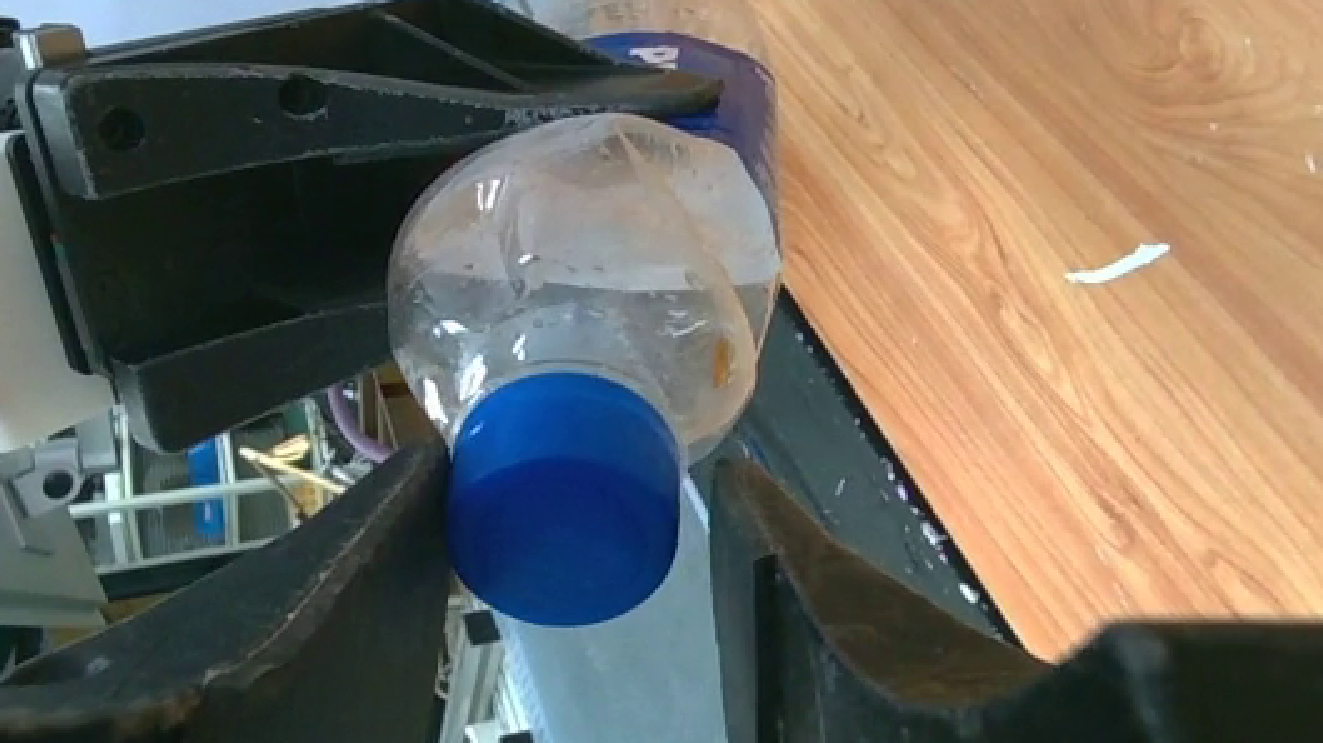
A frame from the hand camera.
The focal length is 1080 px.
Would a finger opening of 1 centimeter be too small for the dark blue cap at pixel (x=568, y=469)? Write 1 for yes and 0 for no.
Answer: 1
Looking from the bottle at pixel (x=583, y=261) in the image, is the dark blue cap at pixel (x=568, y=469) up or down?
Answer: Down
